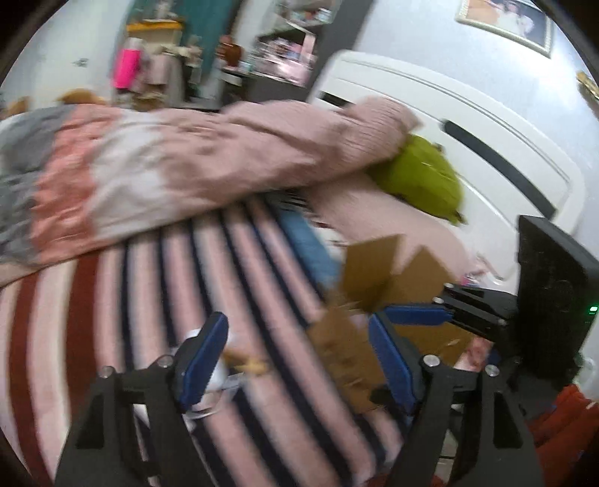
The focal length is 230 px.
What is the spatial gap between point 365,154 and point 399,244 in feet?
1.065

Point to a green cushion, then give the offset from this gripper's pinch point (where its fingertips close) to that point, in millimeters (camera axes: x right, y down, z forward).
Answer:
(419,177), offset (354, -259, 452)

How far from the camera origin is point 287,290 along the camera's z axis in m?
0.401

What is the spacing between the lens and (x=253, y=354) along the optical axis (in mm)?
296

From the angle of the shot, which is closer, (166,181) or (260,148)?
(166,181)

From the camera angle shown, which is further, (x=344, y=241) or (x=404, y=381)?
(x=344, y=241)

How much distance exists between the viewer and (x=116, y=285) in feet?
0.935

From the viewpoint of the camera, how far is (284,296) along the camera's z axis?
1.280 feet

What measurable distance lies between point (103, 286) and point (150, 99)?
240.8 cm

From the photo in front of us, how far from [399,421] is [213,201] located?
0.523 m

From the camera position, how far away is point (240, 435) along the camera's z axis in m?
0.208

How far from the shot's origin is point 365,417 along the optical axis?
26.4 cm

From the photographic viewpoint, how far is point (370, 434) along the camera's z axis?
0.244m

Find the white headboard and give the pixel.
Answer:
(486,124)

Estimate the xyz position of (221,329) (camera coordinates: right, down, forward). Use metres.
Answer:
(-0.040, 0.039, 0.109)

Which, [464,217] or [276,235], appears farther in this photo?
[464,217]

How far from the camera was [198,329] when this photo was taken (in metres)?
0.295

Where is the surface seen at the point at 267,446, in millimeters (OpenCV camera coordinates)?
(-38, 237, 206)

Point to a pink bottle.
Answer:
(125, 67)

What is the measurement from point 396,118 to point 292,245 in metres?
0.452
